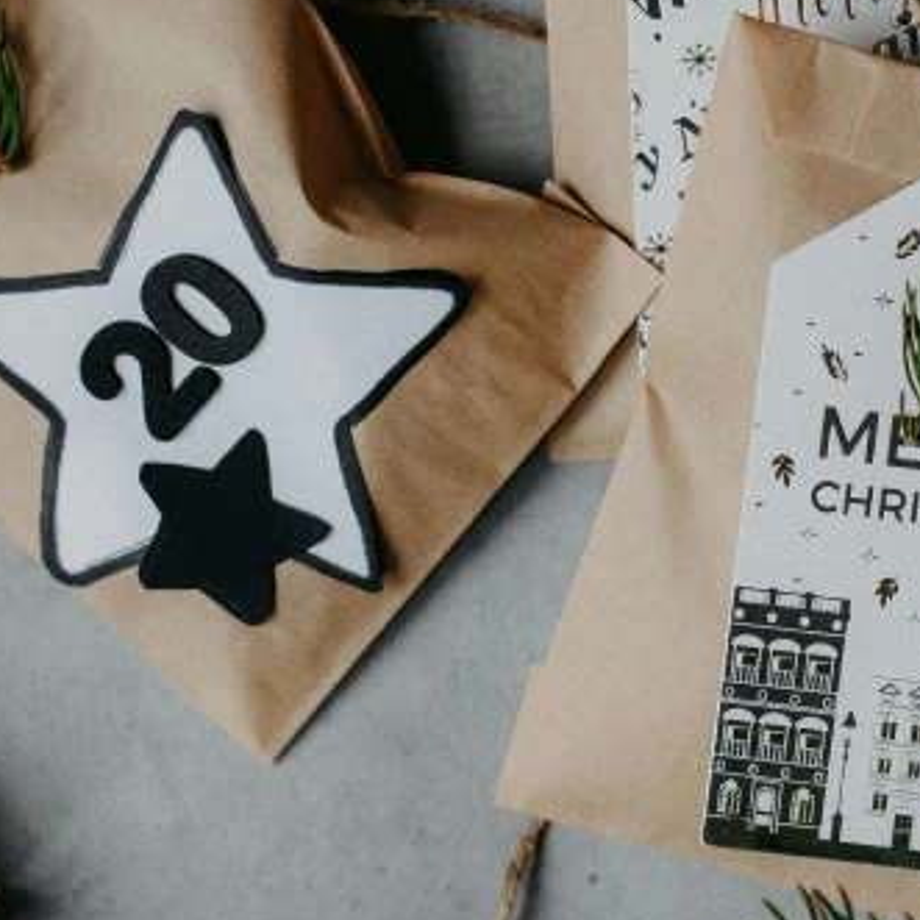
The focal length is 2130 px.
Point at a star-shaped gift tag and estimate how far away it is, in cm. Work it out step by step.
Position in the image: (201, 387)
Edges: (95, 270), (379, 587)
Apparent size = √((379 − 95)² + (587 − 270)²) = 426 px
True size ≈ 6.2 cm
Depth = focal length × true size / apparent size = 2130 × 6.2 / 426 = 31.0 cm
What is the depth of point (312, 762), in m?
0.33
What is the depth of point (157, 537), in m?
0.31
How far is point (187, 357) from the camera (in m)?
0.31
